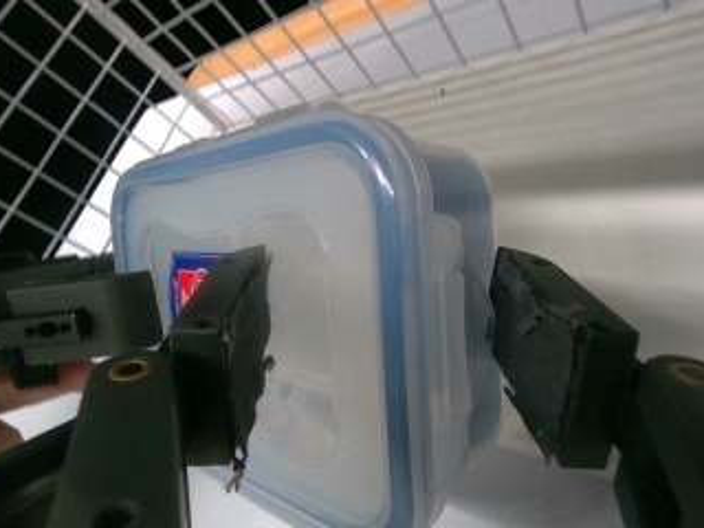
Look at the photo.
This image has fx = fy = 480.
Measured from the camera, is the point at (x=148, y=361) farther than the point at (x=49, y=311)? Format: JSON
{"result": false}
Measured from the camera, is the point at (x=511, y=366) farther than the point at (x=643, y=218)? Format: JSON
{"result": false}
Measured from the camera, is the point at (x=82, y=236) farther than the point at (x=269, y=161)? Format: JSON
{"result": true}
